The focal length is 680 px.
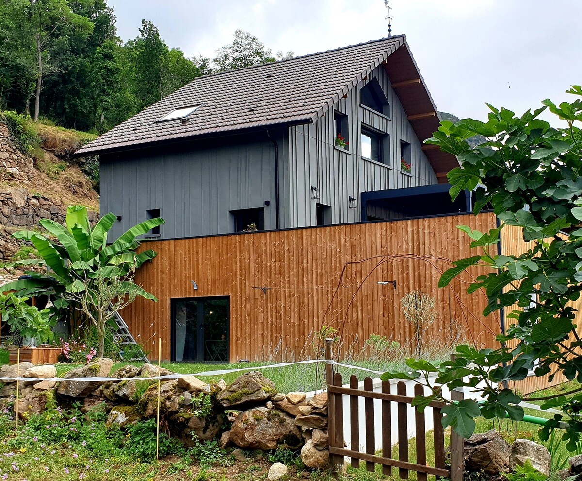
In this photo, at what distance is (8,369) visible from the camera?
10109 millimetres

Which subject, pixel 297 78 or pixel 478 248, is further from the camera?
pixel 297 78

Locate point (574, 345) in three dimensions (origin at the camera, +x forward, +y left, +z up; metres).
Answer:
(3.04, -1.26, -0.47)

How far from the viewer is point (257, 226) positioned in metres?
18.4

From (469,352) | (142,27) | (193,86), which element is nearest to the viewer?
(469,352)

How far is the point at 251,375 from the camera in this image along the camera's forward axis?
796 centimetres

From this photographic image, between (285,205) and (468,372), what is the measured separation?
1462 cm

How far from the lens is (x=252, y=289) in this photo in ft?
49.7

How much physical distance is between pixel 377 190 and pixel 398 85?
142 inches

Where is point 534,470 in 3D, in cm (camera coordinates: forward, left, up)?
(505, -180, -170)

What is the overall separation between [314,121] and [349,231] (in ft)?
13.2

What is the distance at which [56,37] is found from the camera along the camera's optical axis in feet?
132

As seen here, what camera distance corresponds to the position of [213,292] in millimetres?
15641

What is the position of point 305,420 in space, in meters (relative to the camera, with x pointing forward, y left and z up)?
(7.22, -0.15, -1.90)

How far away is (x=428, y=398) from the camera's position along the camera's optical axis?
3275 mm

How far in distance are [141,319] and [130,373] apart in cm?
762

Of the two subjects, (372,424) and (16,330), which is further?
(16,330)

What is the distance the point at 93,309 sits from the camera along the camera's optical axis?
52.9 feet

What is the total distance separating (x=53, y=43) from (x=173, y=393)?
35.4 m

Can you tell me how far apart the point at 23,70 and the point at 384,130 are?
937 inches

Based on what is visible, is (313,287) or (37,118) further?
(37,118)

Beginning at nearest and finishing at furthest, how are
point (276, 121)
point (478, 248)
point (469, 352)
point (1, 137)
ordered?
1. point (469, 352)
2. point (478, 248)
3. point (276, 121)
4. point (1, 137)

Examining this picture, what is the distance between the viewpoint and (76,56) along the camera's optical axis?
40656 millimetres
